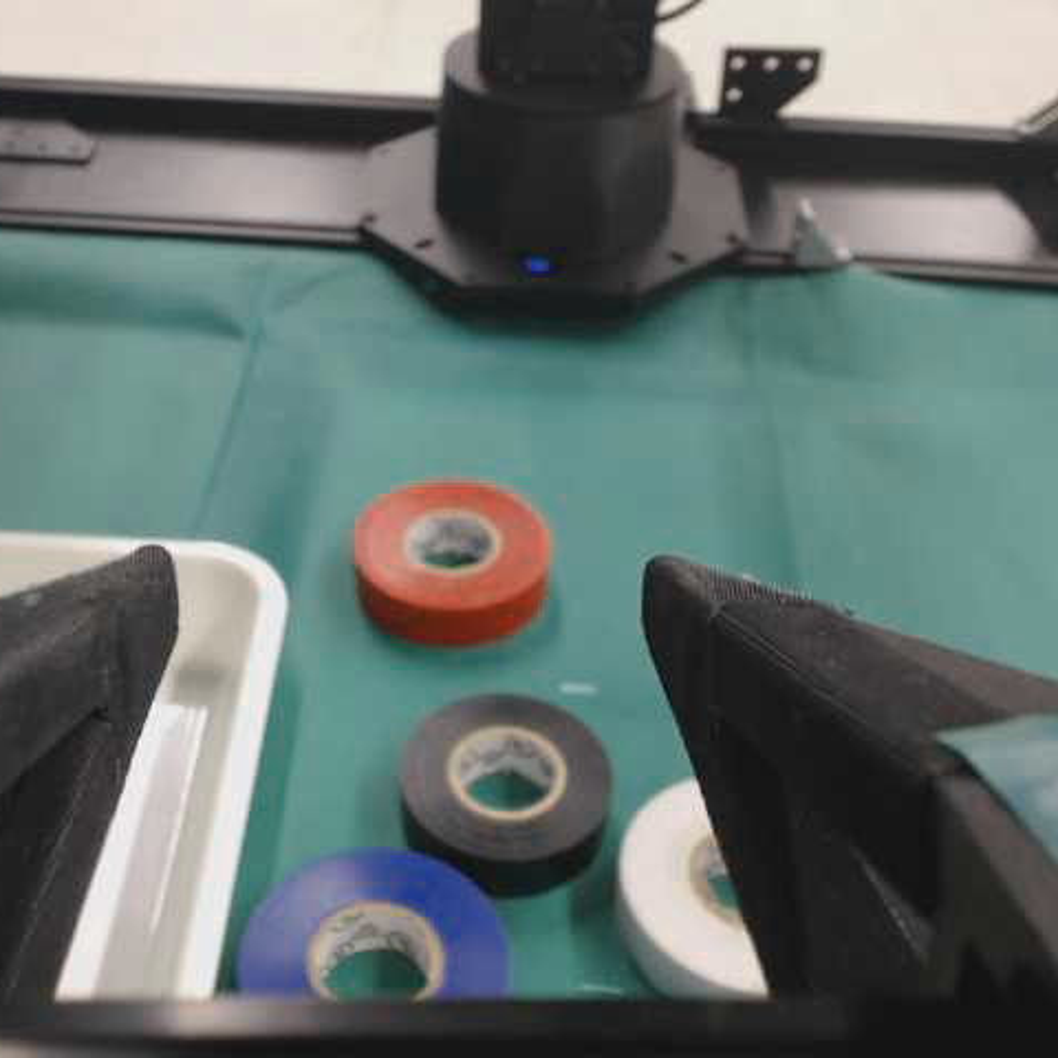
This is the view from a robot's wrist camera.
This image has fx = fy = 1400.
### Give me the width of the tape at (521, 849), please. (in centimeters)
about 6.5 cm

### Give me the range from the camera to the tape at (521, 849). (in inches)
about 16.5 in

